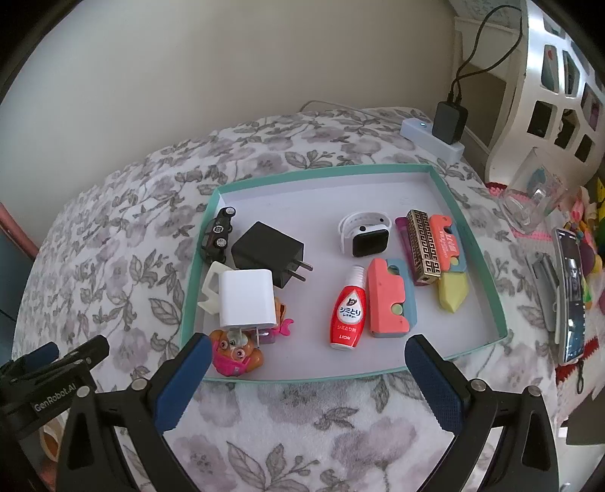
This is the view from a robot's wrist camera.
- how wide the red bottle @ (347, 321) is?
- 2.6 centimetres.
- Along the viewing direction, how far away is the tray @ (305, 204)?
- 28.1 centimetres.
- Calculate the distance from the tray @ (305, 204) to the red bottle @ (347, 321).
- 16.0 centimetres.
